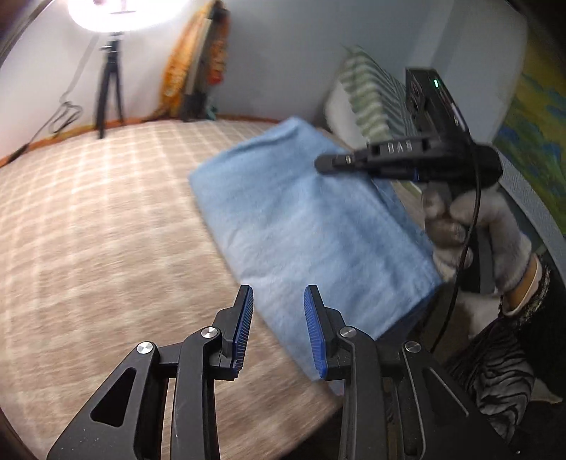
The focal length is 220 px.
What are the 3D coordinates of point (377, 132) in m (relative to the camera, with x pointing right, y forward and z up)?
(0.313, 0.584, 0.331)

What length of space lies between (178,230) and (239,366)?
214 millimetres

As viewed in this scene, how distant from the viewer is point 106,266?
0.596 feet

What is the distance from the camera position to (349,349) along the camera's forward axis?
6.7 centimetres

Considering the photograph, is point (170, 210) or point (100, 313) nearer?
point (100, 313)

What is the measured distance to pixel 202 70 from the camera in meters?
0.363

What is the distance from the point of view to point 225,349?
7.1 cm

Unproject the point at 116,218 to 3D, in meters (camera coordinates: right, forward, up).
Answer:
(-0.215, 0.227, 0.024)

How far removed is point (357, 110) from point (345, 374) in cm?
76.3

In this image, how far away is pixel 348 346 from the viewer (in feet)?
0.222

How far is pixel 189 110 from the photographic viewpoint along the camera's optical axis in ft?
1.393

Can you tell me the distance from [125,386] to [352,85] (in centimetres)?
85.0

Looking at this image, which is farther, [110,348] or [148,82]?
[148,82]

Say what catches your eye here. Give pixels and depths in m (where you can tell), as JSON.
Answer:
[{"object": "striped pillow", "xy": [371, 95], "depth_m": 0.571}, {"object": "checked bed cover", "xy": [106, 219], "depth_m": 0.219}, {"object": "pants", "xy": [311, 226]}]

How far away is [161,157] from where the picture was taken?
1.123 feet

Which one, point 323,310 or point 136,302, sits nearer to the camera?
point 323,310

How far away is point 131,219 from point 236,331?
241 mm

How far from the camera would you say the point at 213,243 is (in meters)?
0.249
